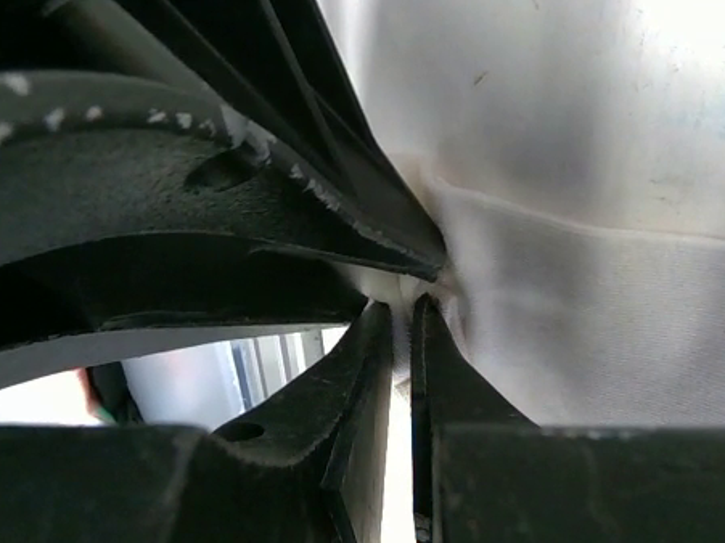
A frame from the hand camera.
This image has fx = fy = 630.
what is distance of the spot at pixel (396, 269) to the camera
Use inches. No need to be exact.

I'd say 5 inches.

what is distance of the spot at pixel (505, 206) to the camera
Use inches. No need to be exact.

I'd say 5 inches.

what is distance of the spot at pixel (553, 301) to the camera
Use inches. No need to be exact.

I'd say 5 inches.

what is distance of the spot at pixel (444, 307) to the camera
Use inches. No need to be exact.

I'd say 6 inches.

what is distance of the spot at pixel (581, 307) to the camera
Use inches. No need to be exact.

I'd say 5 inches.

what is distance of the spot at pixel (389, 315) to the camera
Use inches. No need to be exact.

I'd say 6 inches.

